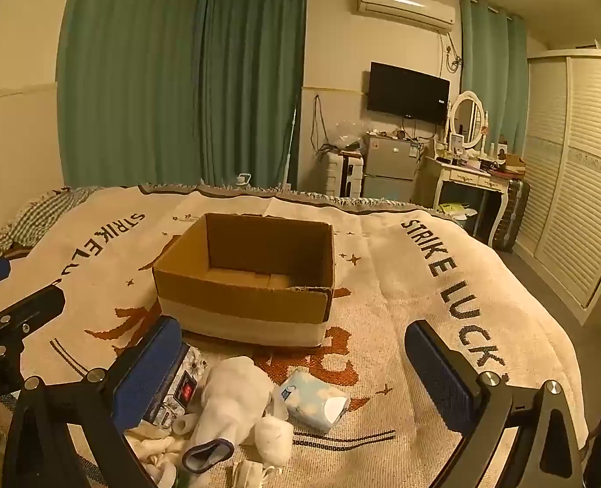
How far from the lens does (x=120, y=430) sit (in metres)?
0.05

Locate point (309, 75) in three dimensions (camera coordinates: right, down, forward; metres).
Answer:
(0.080, -1.392, 1.909)

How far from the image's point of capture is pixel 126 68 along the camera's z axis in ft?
3.31

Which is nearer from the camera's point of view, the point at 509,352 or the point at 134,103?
the point at 509,352

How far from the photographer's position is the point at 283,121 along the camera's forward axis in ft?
6.97

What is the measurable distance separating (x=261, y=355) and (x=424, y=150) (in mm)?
2257

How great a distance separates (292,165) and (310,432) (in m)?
2.20

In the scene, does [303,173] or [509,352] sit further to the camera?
[303,173]

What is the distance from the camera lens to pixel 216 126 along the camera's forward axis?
2133mm

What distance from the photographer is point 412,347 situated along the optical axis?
0.10 metres

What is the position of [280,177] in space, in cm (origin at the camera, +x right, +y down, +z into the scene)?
(-16.9, -58.1, 229.0)

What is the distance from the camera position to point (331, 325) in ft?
1.21

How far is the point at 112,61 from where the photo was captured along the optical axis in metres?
0.88

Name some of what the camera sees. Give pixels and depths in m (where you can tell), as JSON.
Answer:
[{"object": "small rolled sock", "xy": [275, 432], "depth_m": 0.201}, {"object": "louvred wardrobe", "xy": [578, 167]}, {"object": "small fridge", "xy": [391, 167], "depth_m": 1.846}, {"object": "cream blanket", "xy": [447, 297], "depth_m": 0.349}, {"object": "light blue tissue pack", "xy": [317, 400], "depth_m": 0.242}, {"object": "dressing table", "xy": [469, 175], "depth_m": 1.735}]

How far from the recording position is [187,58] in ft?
5.36

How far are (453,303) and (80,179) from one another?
1415 mm

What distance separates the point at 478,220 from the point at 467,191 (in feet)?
1.04

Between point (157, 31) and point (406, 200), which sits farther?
point (406, 200)
